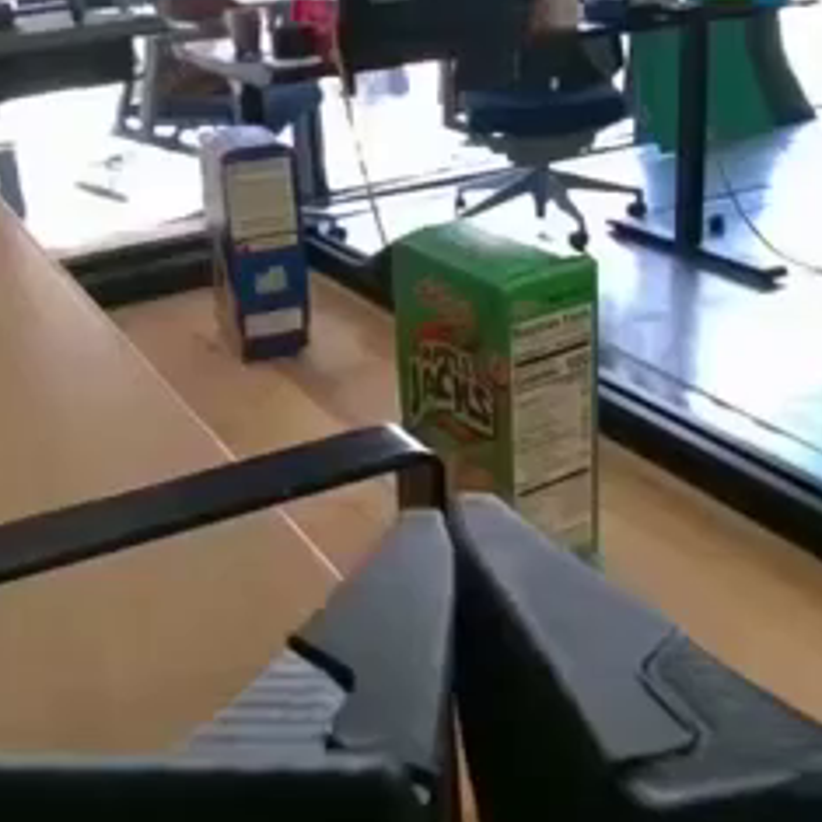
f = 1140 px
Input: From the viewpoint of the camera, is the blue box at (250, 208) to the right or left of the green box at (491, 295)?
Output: left
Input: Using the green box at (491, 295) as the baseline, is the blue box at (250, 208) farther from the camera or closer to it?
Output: farther
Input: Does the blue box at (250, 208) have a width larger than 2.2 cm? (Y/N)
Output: Y
